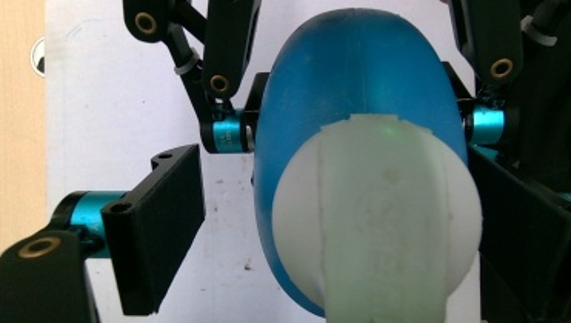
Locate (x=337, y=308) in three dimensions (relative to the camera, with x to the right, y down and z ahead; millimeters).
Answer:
(8, 22, 51)

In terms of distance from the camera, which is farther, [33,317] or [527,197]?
[527,197]

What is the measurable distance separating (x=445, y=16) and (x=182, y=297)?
44.2cm

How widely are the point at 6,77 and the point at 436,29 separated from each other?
0.531m

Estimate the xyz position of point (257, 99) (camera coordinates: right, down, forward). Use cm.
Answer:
(-0.9, -2.1, 11.0)

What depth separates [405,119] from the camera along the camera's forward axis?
6.8cm

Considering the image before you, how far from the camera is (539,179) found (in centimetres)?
35.3

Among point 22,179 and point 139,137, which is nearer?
point 139,137

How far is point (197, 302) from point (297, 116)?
14.52 inches

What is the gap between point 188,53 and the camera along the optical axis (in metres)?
0.109

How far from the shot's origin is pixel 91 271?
1.305ft

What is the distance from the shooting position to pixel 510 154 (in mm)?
374

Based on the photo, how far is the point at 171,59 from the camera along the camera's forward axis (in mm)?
399

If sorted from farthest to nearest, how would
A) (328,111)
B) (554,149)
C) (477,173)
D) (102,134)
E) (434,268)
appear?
(102,134) → (554,149) → (477,173) → (328,111) → (434,268)

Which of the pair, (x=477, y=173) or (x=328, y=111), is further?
(x=477, y=173)

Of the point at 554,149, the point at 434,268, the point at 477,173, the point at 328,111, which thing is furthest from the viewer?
the point at 554,149

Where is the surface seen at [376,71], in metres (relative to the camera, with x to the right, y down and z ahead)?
(0.020, -0.019, 0.071)

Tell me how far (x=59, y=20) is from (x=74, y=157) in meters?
0.170

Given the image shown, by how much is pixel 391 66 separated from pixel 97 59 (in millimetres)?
431

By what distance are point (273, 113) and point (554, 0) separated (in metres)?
0.083

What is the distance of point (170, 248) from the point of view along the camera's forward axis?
0.084 meters

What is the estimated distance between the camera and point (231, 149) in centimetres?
12.3

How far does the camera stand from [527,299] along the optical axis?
0.242ft
